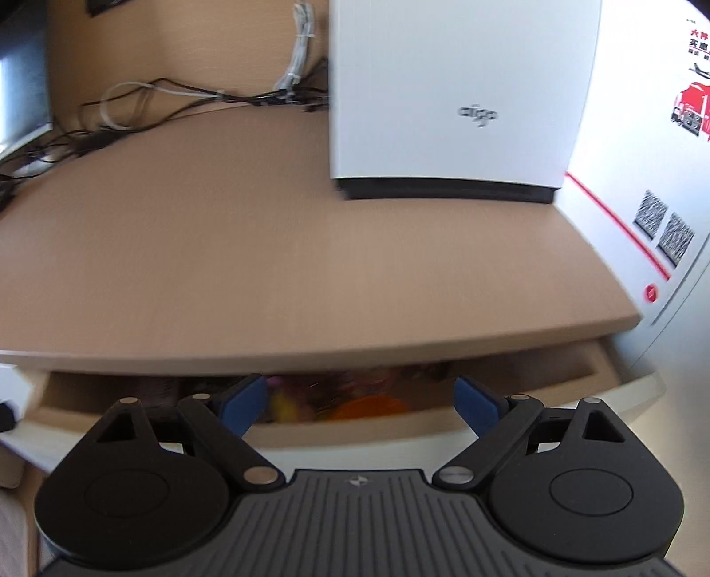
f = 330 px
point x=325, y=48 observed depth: 44.4 cm
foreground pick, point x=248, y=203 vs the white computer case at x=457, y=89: the white computer case at x=457, y=89
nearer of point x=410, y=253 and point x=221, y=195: point x=410, y=253
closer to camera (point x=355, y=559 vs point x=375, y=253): point x=355, y=559
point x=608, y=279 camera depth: 19.1 cm
